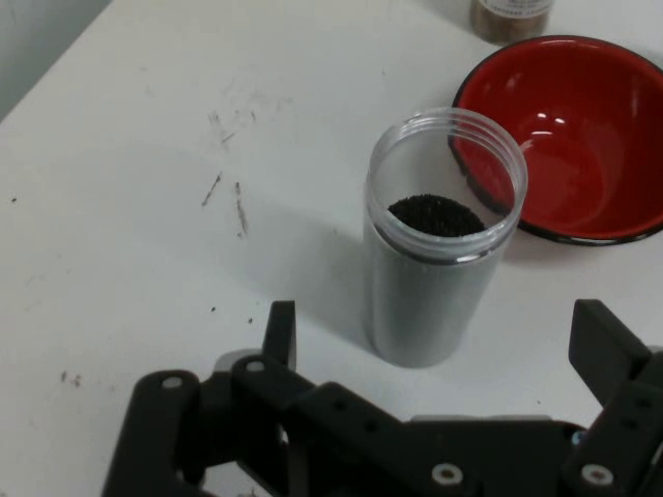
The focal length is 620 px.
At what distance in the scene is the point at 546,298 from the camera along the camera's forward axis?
1.319 feet

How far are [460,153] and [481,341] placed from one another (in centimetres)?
16.2

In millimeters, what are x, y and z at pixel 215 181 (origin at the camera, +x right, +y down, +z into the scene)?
(-84, -48, 451)

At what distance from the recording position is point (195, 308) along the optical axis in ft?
1.344

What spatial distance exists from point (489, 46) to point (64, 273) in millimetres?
356

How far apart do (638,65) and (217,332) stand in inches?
12.66

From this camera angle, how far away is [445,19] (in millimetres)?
506

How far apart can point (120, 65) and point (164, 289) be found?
0.659ft

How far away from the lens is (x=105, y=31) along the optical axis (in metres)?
0.519

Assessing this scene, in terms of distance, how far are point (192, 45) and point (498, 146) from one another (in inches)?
13.15

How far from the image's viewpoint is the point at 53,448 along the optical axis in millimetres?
375

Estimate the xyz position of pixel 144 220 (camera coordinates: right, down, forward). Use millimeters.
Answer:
(-131, -19, 440)

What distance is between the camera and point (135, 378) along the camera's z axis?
0.391m

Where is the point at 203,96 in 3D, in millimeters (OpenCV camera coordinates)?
(-99, -116, 484)

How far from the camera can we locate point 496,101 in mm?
429

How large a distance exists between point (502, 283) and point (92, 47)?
37.1cm

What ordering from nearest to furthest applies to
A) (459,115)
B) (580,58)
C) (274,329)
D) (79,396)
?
(274,329), (459,115), (79,396), (580,58)

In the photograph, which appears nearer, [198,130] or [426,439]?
[426,439]

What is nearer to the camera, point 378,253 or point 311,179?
point 378,253

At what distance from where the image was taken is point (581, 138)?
1.449ft

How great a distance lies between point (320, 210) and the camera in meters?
0.436

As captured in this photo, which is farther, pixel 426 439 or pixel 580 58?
pixel 580 58

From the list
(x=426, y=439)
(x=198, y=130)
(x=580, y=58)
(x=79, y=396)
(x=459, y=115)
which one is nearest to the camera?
(x=426, y=439)
